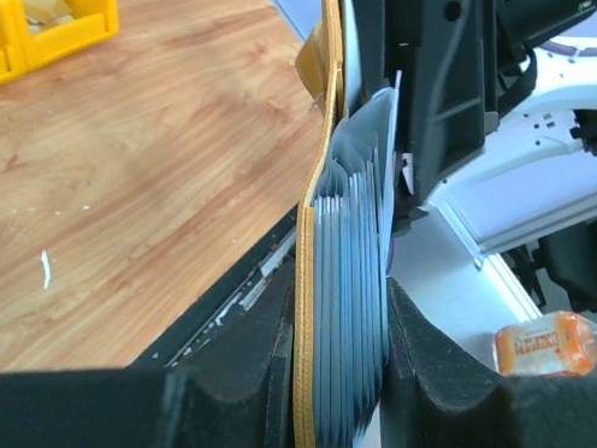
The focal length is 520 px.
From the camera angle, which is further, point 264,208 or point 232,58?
point 232,58

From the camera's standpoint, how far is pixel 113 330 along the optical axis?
485 mm

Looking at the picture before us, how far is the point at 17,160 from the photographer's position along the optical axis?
48.7 cm

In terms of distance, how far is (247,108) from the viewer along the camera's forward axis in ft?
2.310

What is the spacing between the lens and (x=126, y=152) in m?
0.563

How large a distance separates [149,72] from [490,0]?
48.6 cm

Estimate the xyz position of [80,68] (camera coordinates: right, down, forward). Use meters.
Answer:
(-0.228, -0.164, 0.563)

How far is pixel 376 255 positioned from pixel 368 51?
113 millimetres

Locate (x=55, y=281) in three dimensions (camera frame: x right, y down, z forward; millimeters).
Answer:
(-208, 49, 470)

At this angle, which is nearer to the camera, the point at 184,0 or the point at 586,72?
the point at 586,72

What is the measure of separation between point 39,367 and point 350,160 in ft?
1.323

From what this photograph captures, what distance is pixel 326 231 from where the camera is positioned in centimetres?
11.0

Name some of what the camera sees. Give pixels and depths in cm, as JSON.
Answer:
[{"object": "yellow cover", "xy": [307, 317], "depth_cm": 10.4}]

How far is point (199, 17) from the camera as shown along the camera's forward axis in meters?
0.711

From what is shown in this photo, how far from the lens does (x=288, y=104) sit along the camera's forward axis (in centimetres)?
76.4

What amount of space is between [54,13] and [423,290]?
0.608 metres

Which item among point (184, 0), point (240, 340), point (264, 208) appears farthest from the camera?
point (184, 0)

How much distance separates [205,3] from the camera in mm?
732
